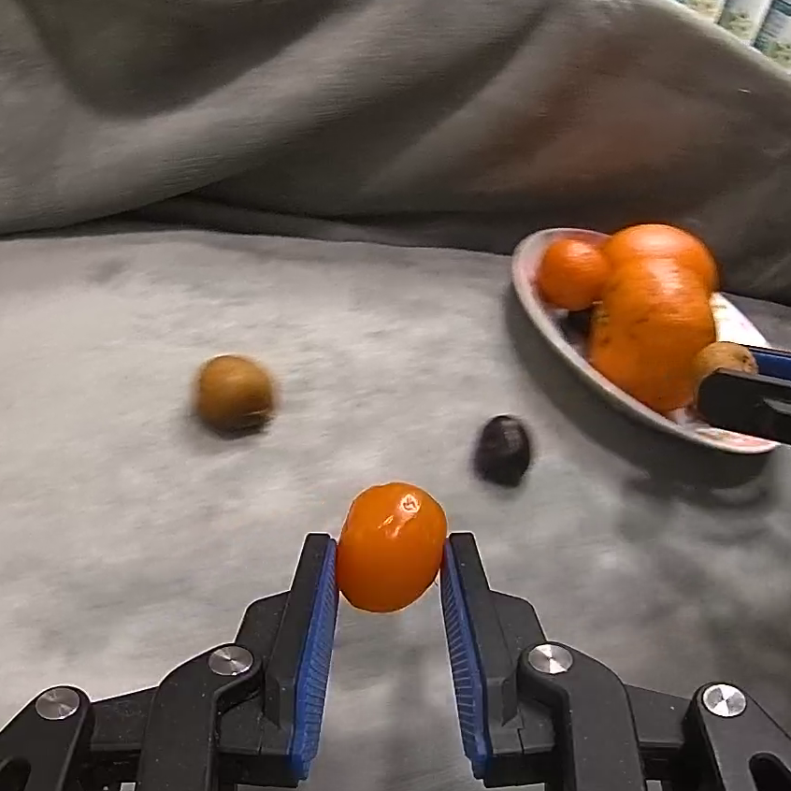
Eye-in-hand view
### Suppose the robot picks up the brown kiwi, then the small mandarin at column 392, row 547. Which way does its hand move between the picks, left or right?
right

### Does nudging the brown kiwi on its right side, as the camera sees it, move it closer or farther, relative to the small dark fruit at column 504, row 448?
farther

### In a top-to-bottom list of what's in the photo, would the brown kiwi be placed after the small mandarin at column 392, row 547?
no

### If someone wrongly assumed the brown kiwi and the small mandarin at column 392, row 547 were equally far from the camera, would they underestimate or overestimate how big the brown kiwi is compared with the small mandarin at column 392, row 547?
underestimate

